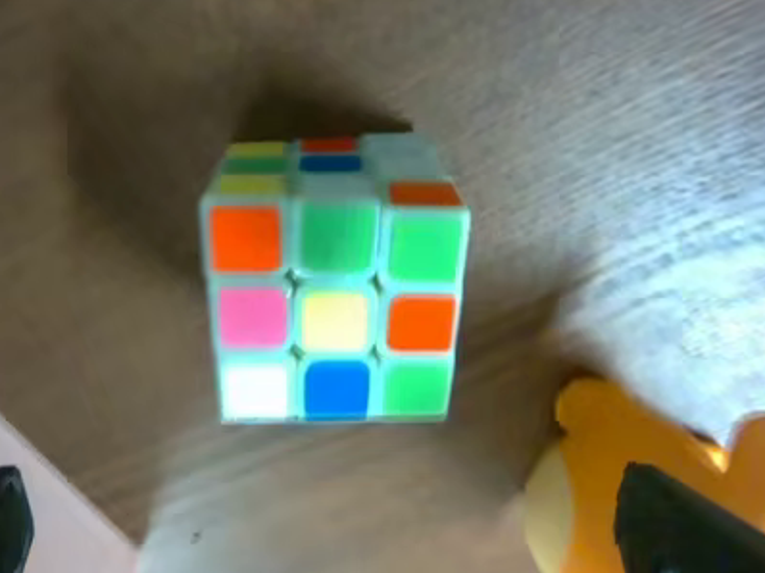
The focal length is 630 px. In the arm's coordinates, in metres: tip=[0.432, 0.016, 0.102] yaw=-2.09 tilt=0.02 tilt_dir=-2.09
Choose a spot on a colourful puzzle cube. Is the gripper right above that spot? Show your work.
Colourful puzzle cube: pixel (337, 216)
Where the gripper would land: (304, 335)
Offset right in the image ≈ 0.007 m
Offset up in the image ≈ 0.028 m
Image right, in the arm's axes = (cos(yaw), sin(yaw)) = (cos(-2.09), sin(-2.09)) = (-0.496, -0.868)
Image up, in the arm's axes = (-sin(yaw), cos(yaw)) = (0.868, -0.496)
Move = offset right × image right + offset up × image up = 0.007 × (-0.496, -0.868) + 0.028 × (0.868, -0.496) = (0.021, -0.020) m
New position = tip + move = (0.432, 0.016) + (0.021, -0.020) = (0.453, -0.004) m
Length of the move = √(0.021² + (-0.020)²) = 0.029 m
Lined up (within 0.02 m)? 0.029 ≥ 0.02, so no
